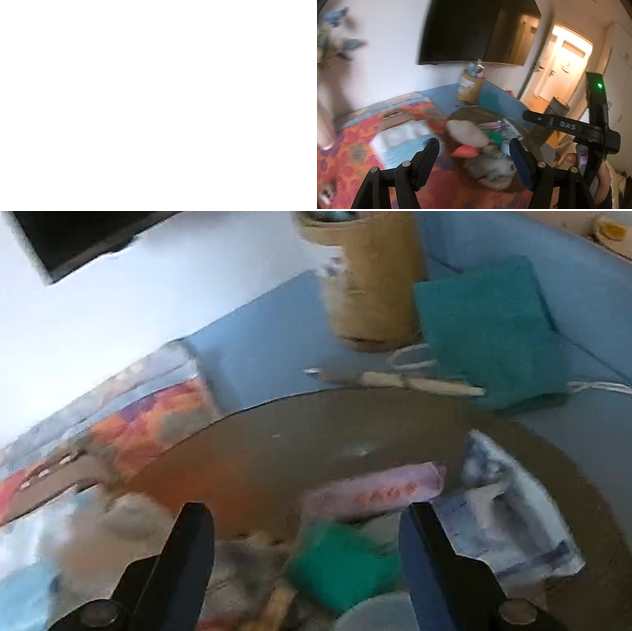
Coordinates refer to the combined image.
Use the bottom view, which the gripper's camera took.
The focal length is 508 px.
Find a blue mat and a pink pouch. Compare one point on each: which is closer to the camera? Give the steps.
Blue mat: at (585, 331), depth ~ 33.7 cm
Pink pouch: at (371, 491), depth ~ 25.4 cm
Depths: 25.4 < 33.7
Answer: pink pouch
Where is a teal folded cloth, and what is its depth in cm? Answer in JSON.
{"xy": [486, 323], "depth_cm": 36.5}
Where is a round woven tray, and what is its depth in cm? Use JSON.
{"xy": [380, 438], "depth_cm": 28.3}
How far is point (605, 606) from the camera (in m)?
0.176
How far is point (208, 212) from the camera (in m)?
0.455
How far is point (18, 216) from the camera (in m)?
0.301
